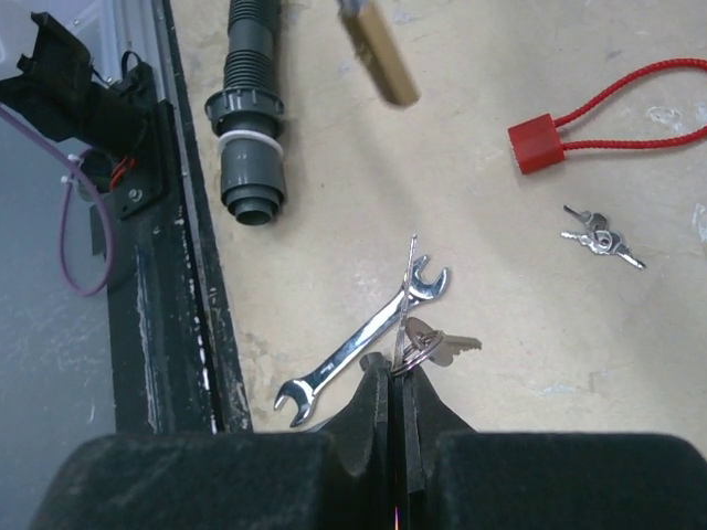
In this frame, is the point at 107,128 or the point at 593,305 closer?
the point at 593,305

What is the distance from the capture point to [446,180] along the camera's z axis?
36.4cm

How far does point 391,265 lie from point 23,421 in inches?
17.42

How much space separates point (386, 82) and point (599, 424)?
0.226 m

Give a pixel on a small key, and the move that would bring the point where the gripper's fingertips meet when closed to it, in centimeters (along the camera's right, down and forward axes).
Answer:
(410, 277), offset (2.9, -1.9, 20.6)

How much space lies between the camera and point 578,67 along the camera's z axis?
333mm

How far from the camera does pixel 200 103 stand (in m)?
0.547

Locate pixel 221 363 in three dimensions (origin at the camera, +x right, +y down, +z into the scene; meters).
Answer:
(-0.114, 0.087, 0.432)

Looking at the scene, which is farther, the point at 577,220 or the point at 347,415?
the point at 577,220

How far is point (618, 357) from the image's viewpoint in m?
0.272

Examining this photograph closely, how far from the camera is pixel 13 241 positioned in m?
0.648

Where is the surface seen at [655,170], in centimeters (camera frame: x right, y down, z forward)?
(19.4, -6.1, 28.8)

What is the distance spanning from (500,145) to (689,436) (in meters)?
0.225

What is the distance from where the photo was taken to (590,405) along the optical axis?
273mm

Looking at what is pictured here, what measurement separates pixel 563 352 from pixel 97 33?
0.734 meters

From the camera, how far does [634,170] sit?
0.966ft

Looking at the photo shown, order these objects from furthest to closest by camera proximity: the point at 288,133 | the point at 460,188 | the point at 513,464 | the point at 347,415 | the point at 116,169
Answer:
the point at 116,169 → the point at 288,133 → the point at 460,188 → the point at 347,415 → the point at 513,464

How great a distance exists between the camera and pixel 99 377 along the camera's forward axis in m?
0.496
